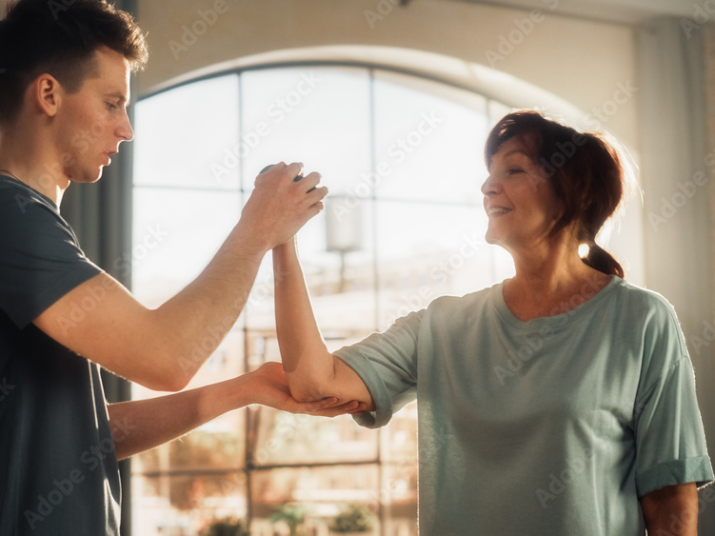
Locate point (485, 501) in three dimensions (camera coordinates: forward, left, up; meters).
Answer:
(1.48, -0.24, -0.45)

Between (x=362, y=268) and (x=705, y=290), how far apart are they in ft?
7.38

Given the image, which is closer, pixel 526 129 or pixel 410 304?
pixel 526 129

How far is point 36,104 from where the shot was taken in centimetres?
131

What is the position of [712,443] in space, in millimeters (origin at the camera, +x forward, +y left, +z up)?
(5010, -2272, -1123)

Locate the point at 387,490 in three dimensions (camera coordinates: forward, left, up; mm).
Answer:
(4980, -190, -1448)

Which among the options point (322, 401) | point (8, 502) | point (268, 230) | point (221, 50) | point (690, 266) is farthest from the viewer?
point (690, 266)

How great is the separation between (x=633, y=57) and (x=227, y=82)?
9.35 ft

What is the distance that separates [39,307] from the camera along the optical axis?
1.10 meters

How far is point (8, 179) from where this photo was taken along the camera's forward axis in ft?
3.91

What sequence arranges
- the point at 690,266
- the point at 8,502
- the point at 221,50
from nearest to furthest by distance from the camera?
the point at 8,502 < the point at 221,50 < the point at 690,266

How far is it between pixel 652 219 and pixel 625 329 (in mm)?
3989

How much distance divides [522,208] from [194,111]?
3.45 meters

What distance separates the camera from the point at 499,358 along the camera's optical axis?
5.16 feet

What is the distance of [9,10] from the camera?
1.38m

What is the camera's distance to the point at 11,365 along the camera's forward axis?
45.3 inches

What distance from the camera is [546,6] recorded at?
201 inches

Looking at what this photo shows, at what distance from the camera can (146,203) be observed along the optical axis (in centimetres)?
456

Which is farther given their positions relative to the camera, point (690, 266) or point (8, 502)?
point (690, 266)

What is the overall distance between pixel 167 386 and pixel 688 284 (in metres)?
4.64

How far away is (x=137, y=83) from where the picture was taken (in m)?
3.88

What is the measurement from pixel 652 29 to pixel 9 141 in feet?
16.7
